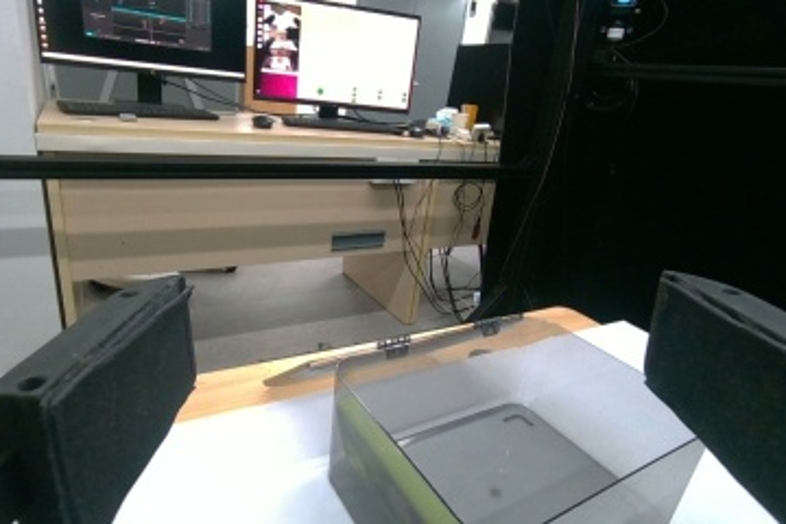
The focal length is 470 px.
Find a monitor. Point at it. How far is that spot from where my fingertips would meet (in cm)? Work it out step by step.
Where the fingertips would meet: pixel (414, 288), depth ~ 11.2 cm
Monitor: pixel (335, 57), depth ~ 171.9 cm
Ahead = object depth - fingertip depth = 171.9 - 11.2 = 160.7 cm
Right of the fingertips ~ -13.3 cm
Down from the fingertips ~ -74.6 cm
Total distance = sqrt(ahead**2 + right**2 + down**2) = sqrt(160.7**2 + (-13.3)**2 + (-74.6)**2) = 177.7 cm
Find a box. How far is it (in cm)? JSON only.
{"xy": [514, 435], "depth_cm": 43.3}
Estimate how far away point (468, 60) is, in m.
2.100
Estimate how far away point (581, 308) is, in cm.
163.7
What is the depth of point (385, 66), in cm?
178.3
